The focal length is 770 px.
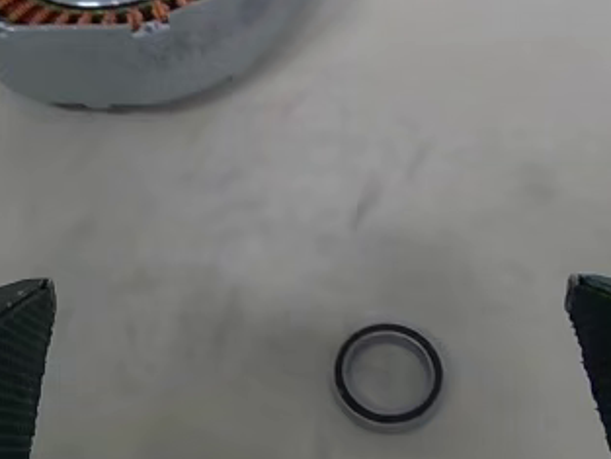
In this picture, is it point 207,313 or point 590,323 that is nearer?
point 590,323

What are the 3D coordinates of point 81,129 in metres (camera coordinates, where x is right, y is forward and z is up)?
(-0.053, 0.179, 0.024)

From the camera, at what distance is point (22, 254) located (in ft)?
0.527

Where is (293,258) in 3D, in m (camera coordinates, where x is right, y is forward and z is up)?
(-0.003, 0.158, -0.006)

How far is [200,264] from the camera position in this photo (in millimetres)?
158

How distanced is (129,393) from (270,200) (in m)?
0.050

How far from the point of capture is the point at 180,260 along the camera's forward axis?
15.9cm

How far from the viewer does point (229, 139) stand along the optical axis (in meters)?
0.175

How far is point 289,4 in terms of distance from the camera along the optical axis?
18.4cm

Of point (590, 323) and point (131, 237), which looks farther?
point (131, 237)

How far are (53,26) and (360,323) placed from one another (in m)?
0.088

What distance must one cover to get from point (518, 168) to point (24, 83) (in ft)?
0.371

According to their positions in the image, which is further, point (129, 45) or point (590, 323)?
point (129, 45)

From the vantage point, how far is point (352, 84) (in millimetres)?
182

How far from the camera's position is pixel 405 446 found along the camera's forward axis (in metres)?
0.137

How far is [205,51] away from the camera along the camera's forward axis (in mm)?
170

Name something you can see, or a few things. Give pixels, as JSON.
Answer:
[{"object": "small metal ring", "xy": [387, 375]}]
